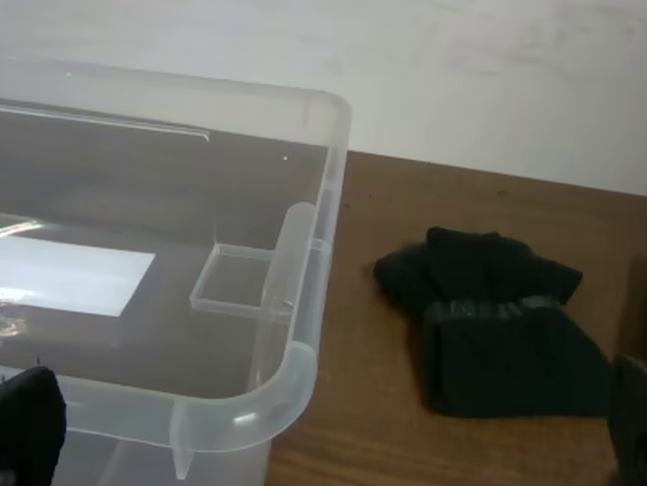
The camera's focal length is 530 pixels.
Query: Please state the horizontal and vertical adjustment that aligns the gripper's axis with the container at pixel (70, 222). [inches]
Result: Left 7.8 inches, then down 4.6 inches
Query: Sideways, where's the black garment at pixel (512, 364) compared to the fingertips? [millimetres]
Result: Right 118 millimetres
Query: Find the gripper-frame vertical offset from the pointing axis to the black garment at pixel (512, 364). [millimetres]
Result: Down 144 millimetres
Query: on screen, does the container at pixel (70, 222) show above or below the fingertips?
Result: Above
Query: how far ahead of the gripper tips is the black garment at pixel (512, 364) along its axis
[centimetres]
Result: 17.1 centimetres
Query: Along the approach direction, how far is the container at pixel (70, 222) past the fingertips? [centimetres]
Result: 30.4 centimetres
